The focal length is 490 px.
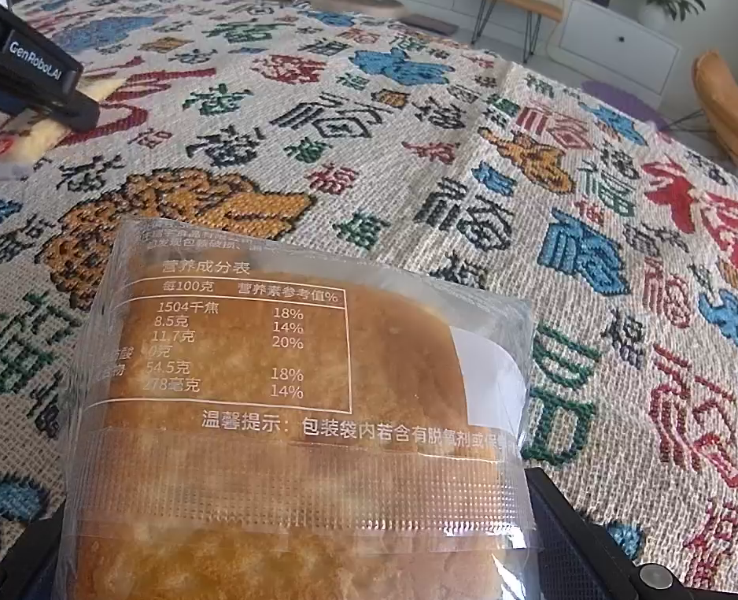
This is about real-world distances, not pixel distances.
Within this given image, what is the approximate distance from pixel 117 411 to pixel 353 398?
0.041m

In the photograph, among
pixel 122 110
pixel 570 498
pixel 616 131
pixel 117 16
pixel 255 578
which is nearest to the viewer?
pixel 255 578

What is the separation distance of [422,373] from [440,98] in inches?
9.31

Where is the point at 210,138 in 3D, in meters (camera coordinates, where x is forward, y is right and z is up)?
(0.216, -0.074, 0.079)

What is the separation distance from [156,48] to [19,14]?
1.052 ft

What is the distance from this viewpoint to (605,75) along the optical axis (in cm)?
209.5

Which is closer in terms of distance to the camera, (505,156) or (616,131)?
(505,156)

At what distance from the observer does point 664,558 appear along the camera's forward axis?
0.110m

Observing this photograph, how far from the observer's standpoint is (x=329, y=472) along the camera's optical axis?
0.248ft

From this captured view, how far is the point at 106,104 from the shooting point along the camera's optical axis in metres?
0.234

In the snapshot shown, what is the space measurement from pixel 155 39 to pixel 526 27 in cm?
233.5

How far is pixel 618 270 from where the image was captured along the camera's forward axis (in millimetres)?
196

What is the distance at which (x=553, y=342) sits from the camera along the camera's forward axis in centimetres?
16.0

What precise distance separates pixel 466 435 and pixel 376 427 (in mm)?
18

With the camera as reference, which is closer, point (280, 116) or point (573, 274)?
point (573, 274)

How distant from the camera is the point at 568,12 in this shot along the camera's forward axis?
198.5 centimetres

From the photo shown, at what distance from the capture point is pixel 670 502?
0.121 meters

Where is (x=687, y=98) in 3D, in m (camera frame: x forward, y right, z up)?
(1.948, 1.657, 1.047)

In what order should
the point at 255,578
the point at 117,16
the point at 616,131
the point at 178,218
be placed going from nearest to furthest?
the point at 255,578 < the point at 178,218 < the point at 616,131 < the point at 117,16

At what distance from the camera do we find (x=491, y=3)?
203.0 centimetres

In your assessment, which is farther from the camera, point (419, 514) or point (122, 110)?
point (122, 110)

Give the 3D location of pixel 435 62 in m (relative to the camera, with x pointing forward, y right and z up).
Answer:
(0.335, 0.054, 0.179)

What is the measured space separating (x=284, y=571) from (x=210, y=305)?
4.6 cm
